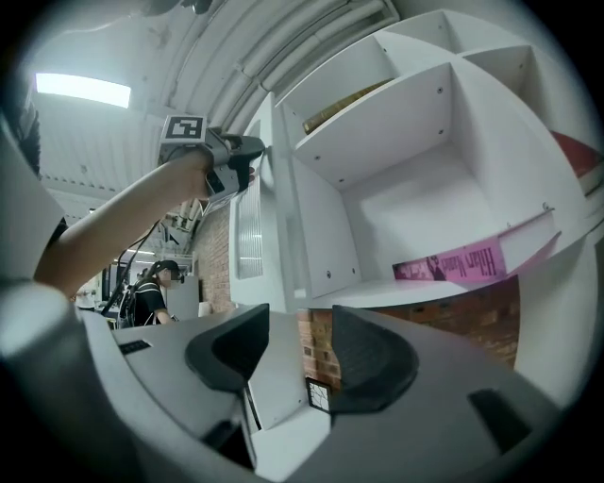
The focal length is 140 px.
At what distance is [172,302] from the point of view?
1.529m

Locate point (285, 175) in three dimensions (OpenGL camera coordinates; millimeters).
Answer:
(-29, 123, -270)

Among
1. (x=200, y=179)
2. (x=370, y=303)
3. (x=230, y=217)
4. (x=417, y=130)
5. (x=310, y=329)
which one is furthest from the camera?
(x=310, y=329)

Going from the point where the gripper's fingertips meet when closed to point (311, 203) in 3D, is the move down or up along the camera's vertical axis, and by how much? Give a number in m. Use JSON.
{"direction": "up", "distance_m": 0.126}

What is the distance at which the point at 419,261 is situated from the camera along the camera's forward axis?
163 mm

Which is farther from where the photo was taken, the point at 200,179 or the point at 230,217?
the point at 230,217

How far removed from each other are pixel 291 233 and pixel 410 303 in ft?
0.638

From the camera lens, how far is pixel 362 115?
21.5 cm

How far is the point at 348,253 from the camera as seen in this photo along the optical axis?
367 millimetres

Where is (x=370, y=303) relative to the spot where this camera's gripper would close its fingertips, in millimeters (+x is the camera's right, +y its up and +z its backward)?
(93, -28, -50)

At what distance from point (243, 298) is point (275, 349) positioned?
260 mm

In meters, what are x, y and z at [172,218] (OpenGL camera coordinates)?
(-2.926, 0.444, -2.623)

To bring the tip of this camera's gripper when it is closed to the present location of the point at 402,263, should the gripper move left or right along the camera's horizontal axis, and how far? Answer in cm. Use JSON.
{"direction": "right", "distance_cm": 19.0}

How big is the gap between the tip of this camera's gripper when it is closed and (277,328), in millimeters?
446

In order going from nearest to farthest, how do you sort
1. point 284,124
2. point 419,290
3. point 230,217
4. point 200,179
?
point 419,290, point 200,179, point 284,124, point 230,217

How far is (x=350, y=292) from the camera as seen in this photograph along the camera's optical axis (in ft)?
0.702

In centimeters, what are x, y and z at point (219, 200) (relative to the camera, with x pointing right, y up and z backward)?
(-12.3, 5.7, -19.8)

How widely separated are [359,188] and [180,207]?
334.4 centimetres

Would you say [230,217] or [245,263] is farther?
[230,217]

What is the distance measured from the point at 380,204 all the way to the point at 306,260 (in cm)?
30.4

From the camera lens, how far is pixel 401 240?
33.3 cm

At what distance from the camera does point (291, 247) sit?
233 mm

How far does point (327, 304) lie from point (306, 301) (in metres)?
0.033

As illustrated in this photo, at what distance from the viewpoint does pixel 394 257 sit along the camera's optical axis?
0.341 m

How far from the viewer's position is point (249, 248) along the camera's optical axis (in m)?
0.354

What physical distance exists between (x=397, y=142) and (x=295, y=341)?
72.7cm

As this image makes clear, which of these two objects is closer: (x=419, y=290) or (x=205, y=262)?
(x=419, y=290)
